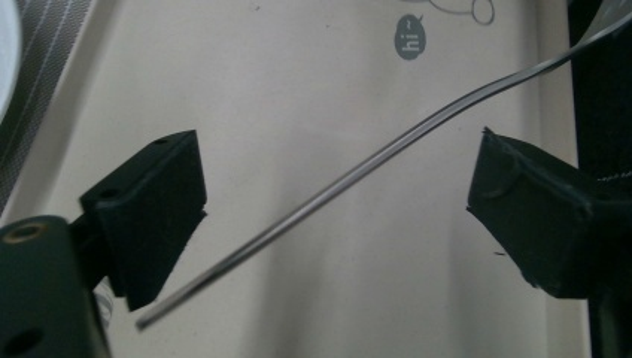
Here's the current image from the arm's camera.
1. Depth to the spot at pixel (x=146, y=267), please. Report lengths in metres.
0.075 m
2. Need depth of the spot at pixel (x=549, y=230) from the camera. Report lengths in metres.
0.068 m
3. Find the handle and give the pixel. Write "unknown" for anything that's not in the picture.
(x=358, y=175)
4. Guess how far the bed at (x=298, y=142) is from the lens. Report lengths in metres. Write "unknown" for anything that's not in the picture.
unknown
